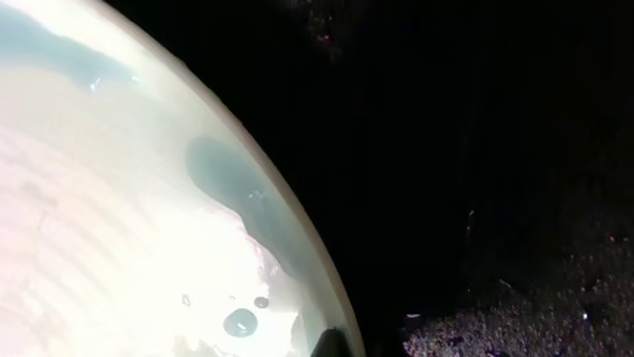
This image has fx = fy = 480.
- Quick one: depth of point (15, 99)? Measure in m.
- Estimated at 0.094 metres.
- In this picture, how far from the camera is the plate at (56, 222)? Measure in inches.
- 4.0 inches, roughly.
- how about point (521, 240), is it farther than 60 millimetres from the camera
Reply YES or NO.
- YES
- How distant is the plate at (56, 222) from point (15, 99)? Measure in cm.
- It's about 2.5 centimetres.
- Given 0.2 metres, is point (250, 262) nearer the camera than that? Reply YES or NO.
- YES
